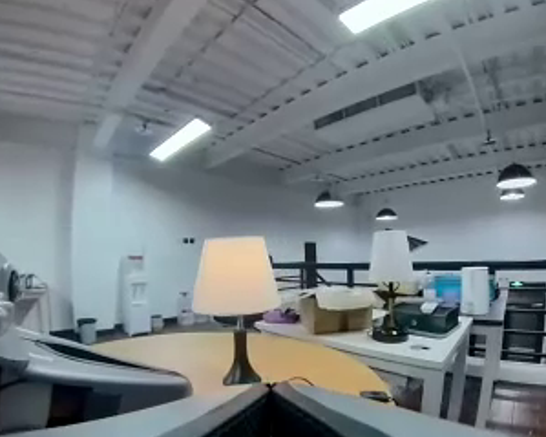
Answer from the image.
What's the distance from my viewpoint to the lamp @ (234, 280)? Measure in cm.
57 centimetres

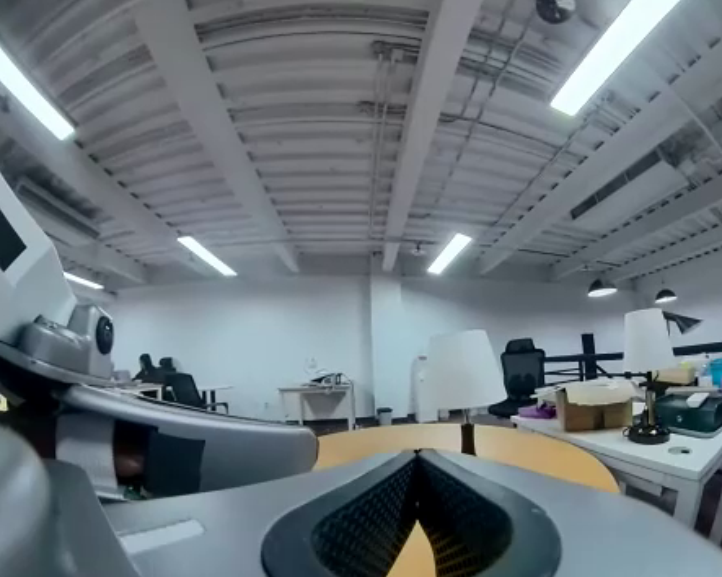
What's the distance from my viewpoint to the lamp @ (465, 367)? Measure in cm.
47 centimetres

